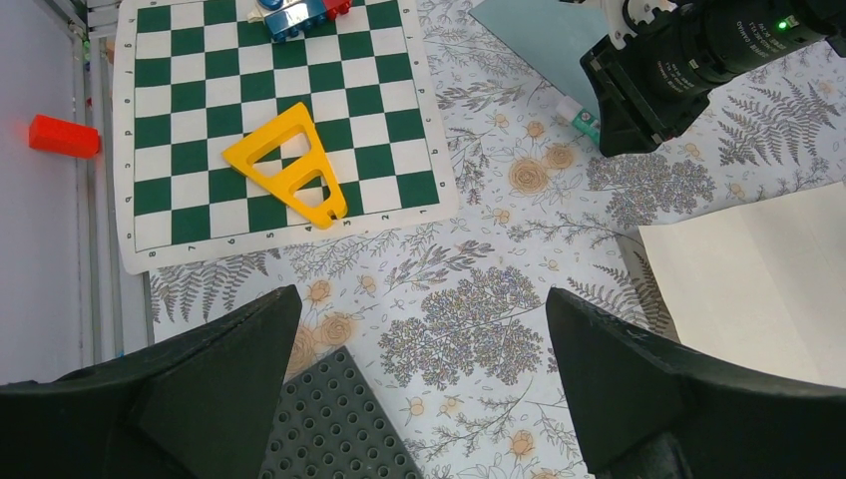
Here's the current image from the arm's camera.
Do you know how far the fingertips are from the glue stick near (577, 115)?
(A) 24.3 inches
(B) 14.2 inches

(B) 14.2 inches

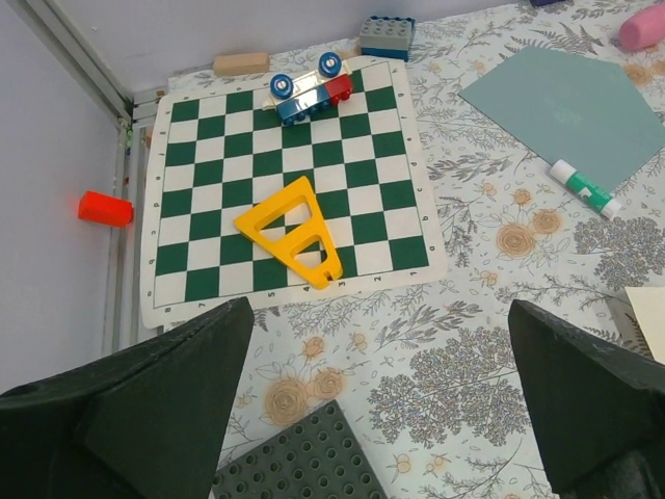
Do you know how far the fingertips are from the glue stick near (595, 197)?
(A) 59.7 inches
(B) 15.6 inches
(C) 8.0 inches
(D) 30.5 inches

(B) 15.6 inches

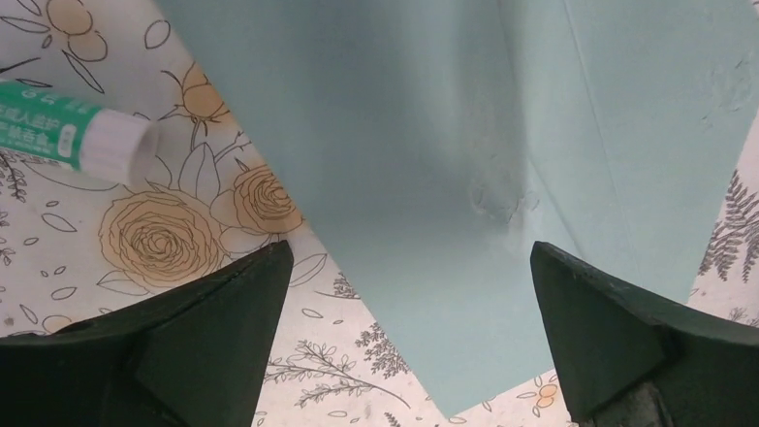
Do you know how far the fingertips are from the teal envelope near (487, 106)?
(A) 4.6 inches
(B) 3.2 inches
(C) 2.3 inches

(C) 2.3 inches

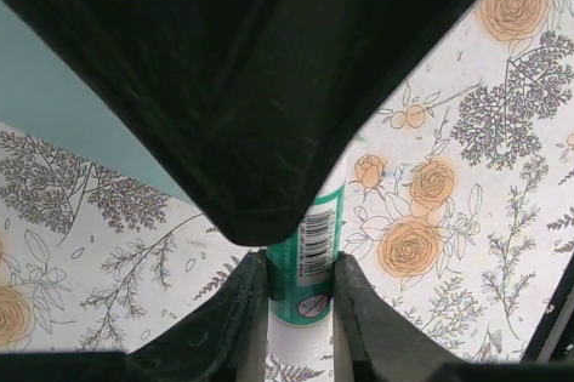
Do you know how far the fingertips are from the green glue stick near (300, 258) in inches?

0.8 inches.

